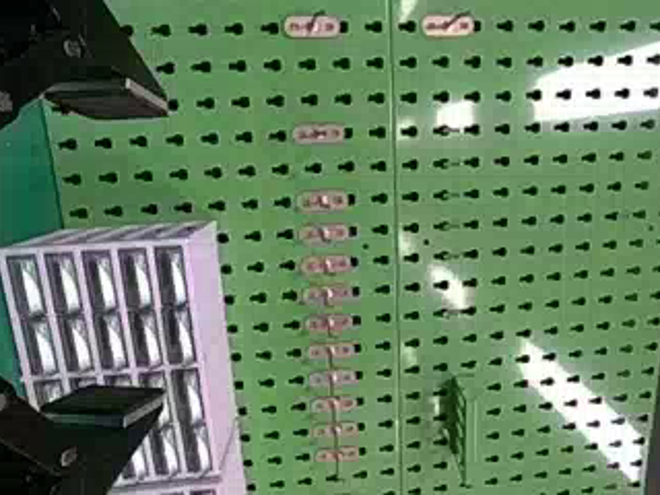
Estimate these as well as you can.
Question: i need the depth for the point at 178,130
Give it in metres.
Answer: 0.661 m

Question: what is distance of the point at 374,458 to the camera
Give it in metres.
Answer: 0.789 m

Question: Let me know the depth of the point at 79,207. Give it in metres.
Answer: 0.682 m

